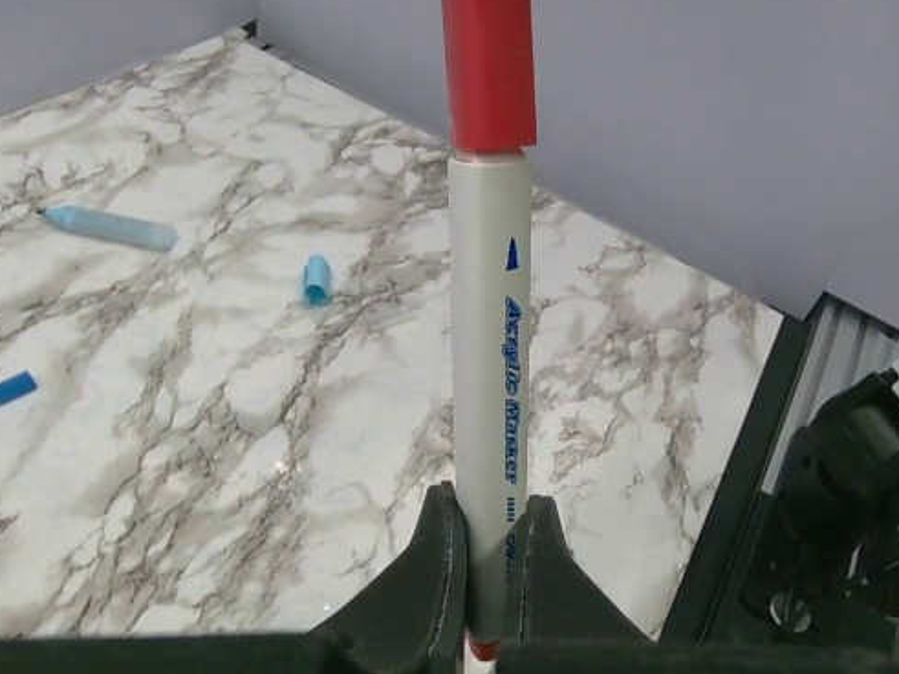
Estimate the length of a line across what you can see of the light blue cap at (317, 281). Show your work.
Actual span ≈ 4.3 cm
Endpoints: (317, 255), (317, 306)
Span in pixels = 306 − 255 = 51 px
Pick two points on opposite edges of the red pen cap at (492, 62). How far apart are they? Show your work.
Actual span ≈ 1.2 cm
Endpoints: (446, 65), (534, 61)
Span in pixels = √((534 − 446)² + (65 − 61)²) = 88 px
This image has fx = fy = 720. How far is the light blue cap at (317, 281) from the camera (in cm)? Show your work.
Depth = focal length × actual span ÷ span in pixels = 720 × 4.3 ÷ 51 = 60.7 cm
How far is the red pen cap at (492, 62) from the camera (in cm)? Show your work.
Depth = focal length × actual span ÷ span in pixels = 720 × 1.2 ÷ 88 = 9.8 cm
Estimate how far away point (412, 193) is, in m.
0.712
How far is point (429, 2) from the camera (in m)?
0.757
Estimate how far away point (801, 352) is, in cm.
71.2
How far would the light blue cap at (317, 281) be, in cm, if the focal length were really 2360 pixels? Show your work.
Depth = focal length × actual span ÷ span in pixels = 2360 × 4.3 ÷ 51 = 199.0 cm
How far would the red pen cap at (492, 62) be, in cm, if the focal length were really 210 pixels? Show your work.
Depth = focal length × actual span ÷ span in pixels = 210 × 1.2 ÷ 88 = 2.9 cm
